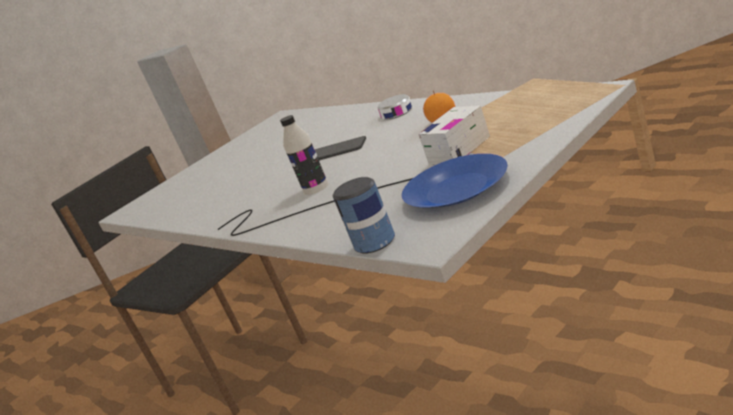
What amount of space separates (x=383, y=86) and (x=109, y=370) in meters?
1.951

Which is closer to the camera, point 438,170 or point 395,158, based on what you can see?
point 438,170

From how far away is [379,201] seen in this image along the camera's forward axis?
117.9 centimetres

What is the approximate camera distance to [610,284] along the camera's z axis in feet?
7.792

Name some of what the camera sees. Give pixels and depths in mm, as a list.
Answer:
- can (364, 214): 1166 mm

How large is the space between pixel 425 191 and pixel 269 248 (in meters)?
0.320

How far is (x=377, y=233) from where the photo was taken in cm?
118.2

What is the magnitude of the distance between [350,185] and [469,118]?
1.173 feet

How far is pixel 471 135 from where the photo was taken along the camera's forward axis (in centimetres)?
143.5

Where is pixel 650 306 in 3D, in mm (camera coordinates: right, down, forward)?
(865, 302, 2208)

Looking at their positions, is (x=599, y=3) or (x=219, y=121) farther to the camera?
(x=599, y=3)

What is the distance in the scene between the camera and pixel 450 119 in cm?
143.6

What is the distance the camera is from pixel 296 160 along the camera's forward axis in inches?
59.57

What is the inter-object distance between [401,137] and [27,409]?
7.416 feet

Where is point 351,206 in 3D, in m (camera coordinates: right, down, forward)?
(-0.024, -0.002, 1.160)

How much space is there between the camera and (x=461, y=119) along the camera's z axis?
1.414 meters

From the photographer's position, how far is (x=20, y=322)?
394.7 cm

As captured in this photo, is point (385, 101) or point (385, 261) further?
point (385, 101)
